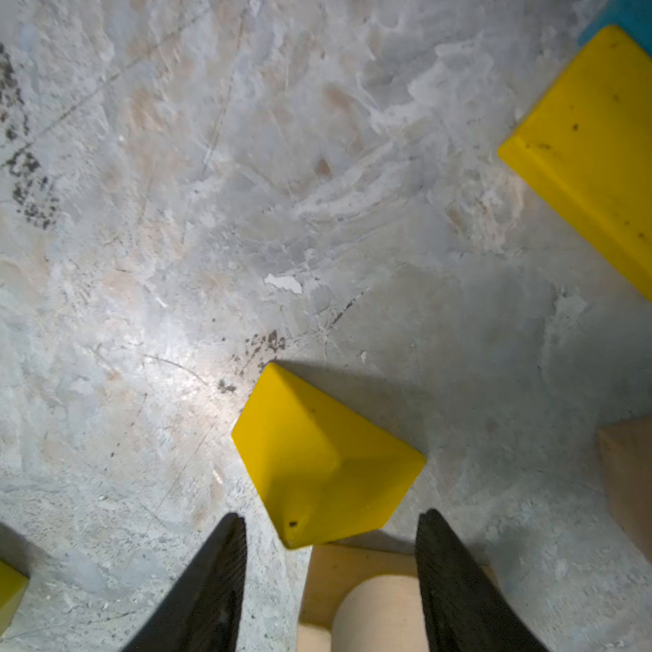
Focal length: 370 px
Only counting the approach direction, the short yellow block located at [615, 148] is forward of the fingertip plane by 0.031 metres.
The arm's lateral step to align the jaws with the short yellow block located at [615, 148] is 0.068 metres to the right.
